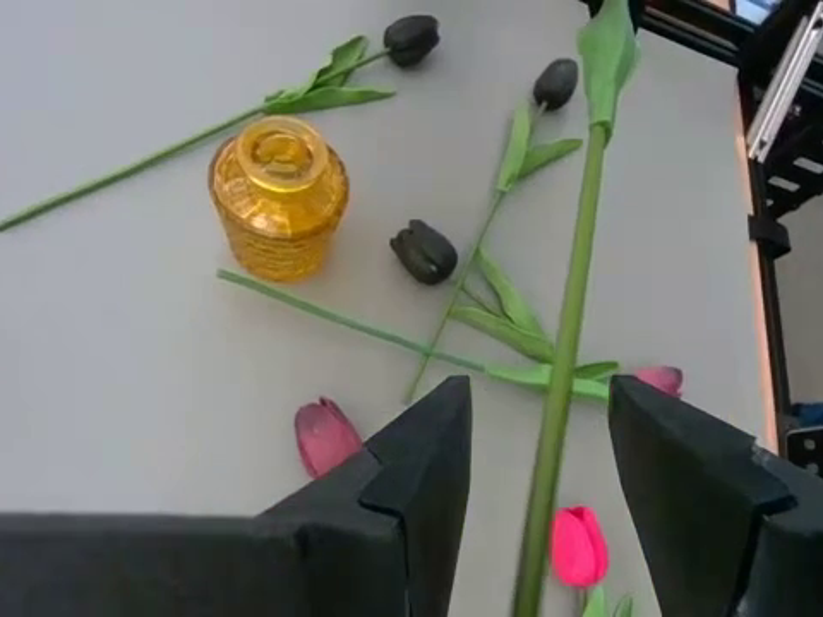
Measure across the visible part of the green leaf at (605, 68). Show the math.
True span ≈ 1.5 cm
Endpoints: (583, 71), (634, 65)
Apparent span = √((634 − 583)² + (71 − 65)²) = 51 px
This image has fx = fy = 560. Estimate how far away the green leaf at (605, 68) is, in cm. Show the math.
Distance = focal length × true span ÷ apparent span = 560 × 1.5 ÷ 51 = 16.5 cm
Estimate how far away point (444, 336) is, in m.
0.378
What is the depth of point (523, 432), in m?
0.375
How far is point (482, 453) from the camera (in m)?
0.360
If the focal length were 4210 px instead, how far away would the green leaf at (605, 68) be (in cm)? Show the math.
Distance = focal length × true span ÷ apparent span = 4210 × 1.5 ÷ 51 = 123.8 cm
